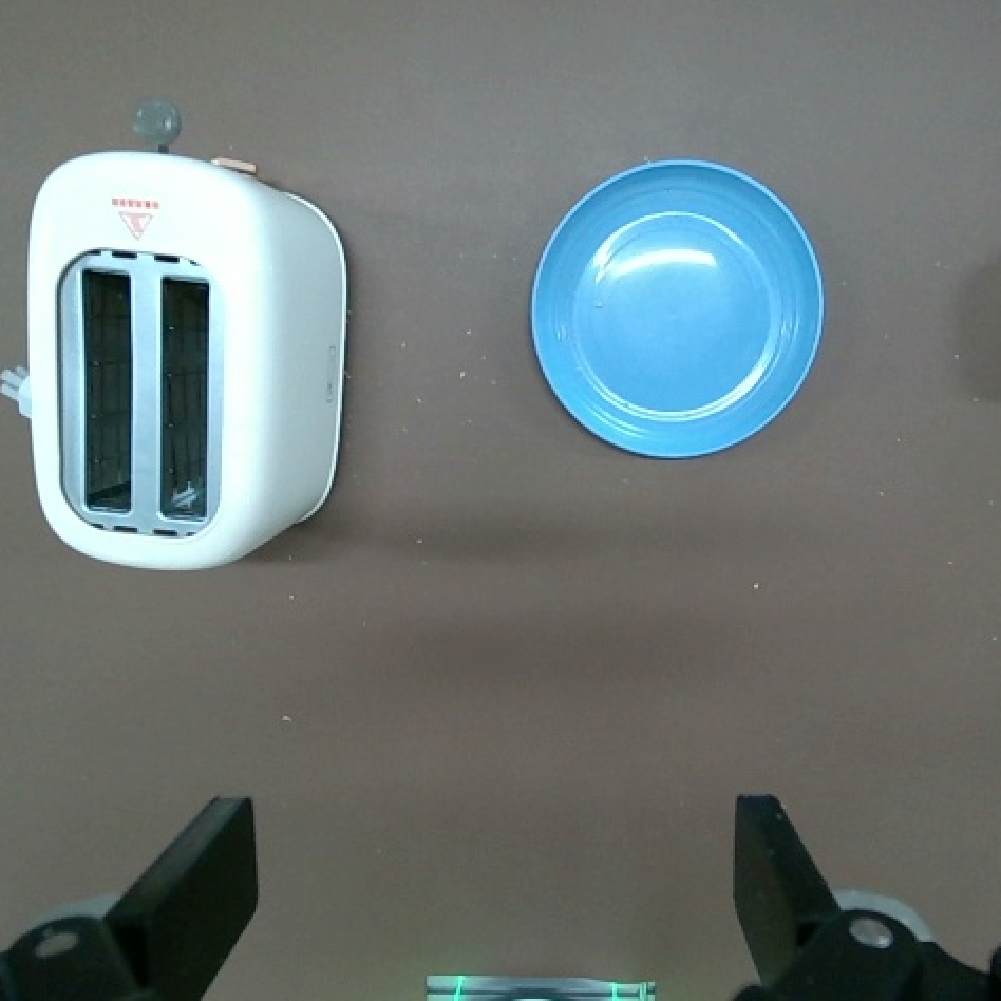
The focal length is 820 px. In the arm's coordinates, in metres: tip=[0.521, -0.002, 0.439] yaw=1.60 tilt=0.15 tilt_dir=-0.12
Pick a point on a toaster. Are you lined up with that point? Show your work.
Toaster: pixel (178, 383)
Where the gripper would land: (548, 448)
Offset right in the picture ≈ -0.199 m
Offset up in the picture ≈ 0.063 m
Picture right, in the arm's axes = (cos(yaw), sin(yaw)) = (cos(1.60), sin(1.60)) = (-0.029, 1.000)
Picture up, in the arm's axes = (-sin(yaw), cos(yaw)) = (-1.000, -0.029)
Move = offset right × picture right + offset up × picture up = -0.199 × (-0.029, 1.000) + 0.063 × (-1.000, -0.029) = (-0.057, -0.201) m
Target = tip + move = (0.521, -0.002) + (-0.057, -0.201) = (0.464, -0.203) m
Distance to move = √((-0.057)² + (-0.201)²) = 0.209 m
Lined up (within 0.02 m)? 0.209 ≥ 0.02, so no
